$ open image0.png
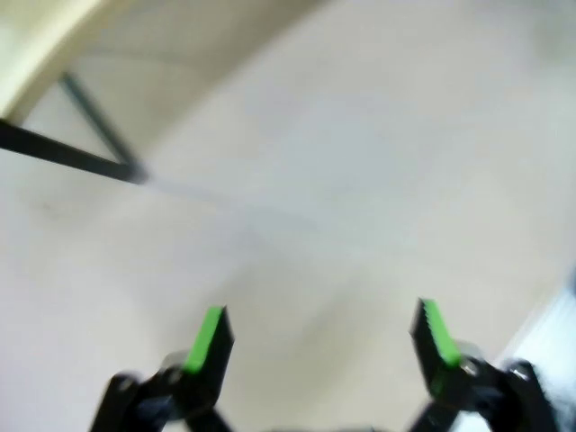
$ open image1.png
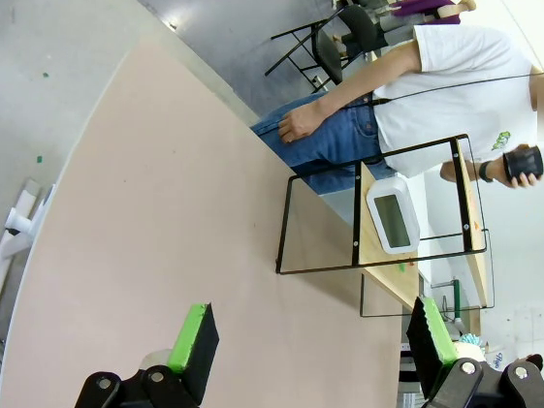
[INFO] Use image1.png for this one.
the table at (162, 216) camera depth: 446 mm
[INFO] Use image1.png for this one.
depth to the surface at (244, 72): 2287 mm
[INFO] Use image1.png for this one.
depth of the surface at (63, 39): 1198 mm
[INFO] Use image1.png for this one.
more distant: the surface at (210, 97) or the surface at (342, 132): the surface at (342, 132)
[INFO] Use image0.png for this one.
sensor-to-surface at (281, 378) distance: 248 mm
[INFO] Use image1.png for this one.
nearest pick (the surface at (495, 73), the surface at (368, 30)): the surface at (495, 73)
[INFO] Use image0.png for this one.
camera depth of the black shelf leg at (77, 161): 148 mm
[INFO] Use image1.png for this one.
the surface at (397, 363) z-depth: 1101 mm
